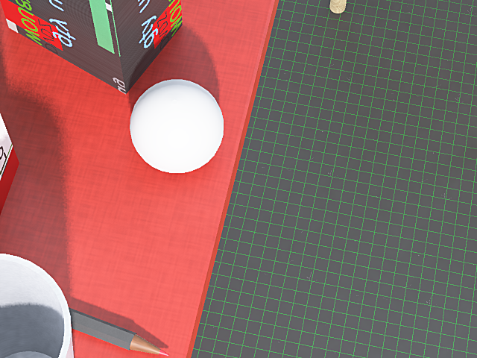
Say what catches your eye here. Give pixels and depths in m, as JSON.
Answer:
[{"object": "ball", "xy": [177, 126], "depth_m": 0.589}]

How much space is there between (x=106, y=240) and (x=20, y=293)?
0.343 ft

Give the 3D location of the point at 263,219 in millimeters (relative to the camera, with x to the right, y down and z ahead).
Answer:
(40, 65, 1639)

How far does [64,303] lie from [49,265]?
13.2cm

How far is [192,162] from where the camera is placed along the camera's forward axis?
60.4 cm

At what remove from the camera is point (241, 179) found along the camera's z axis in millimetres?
1672

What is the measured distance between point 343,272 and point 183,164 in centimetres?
102.8

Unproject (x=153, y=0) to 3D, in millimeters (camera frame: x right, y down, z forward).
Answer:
(-52, -109, 623)

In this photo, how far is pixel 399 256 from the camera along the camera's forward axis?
161.2 centimetres

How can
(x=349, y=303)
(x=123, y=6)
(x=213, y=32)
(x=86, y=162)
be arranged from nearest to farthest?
(x=123, y=6)
(x=86, y=162)
(x=213, y=32)
(x=349, y=303)

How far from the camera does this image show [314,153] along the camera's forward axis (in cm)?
169.5

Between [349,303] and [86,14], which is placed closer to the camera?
[86,14]

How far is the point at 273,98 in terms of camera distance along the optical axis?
5.720ft

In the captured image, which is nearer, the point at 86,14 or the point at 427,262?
the point at 86,14

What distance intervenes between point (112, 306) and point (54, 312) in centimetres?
8.8

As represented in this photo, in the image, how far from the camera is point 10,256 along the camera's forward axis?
1.606 ft

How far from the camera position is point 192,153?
597 mm

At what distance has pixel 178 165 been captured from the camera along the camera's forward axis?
602 millimetres
